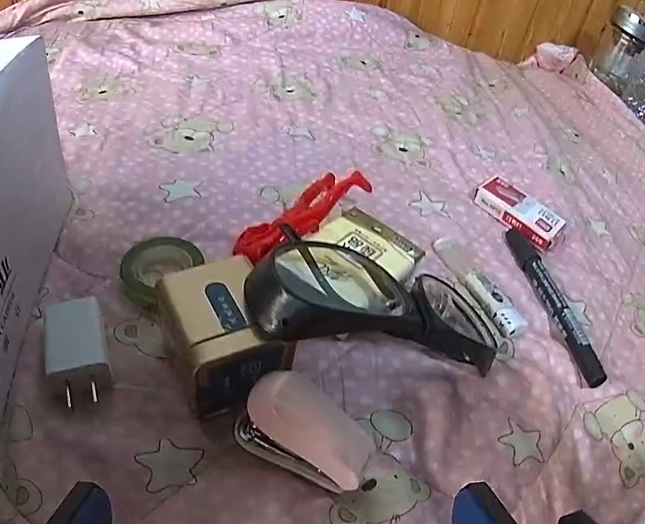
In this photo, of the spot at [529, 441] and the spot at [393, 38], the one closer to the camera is the spot at [529, 441].
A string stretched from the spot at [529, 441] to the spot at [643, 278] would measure 235 millimeters.
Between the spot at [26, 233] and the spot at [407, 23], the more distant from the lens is the spot at [407, 23].
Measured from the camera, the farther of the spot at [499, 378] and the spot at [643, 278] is the spot at [643, 278].
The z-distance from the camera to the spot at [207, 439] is 200 millimeters.
